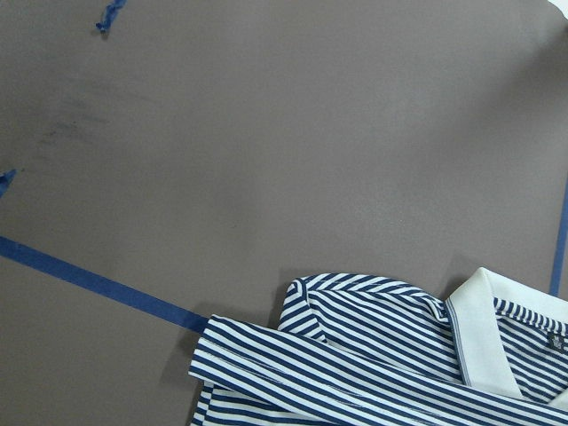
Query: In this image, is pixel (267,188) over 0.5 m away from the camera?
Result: No.
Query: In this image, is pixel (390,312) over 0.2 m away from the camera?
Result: Yes.
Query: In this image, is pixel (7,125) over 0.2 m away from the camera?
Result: Yes.
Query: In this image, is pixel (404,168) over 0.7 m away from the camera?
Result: No.
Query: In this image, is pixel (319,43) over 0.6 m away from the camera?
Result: No.
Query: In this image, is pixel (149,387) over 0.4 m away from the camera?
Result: No.
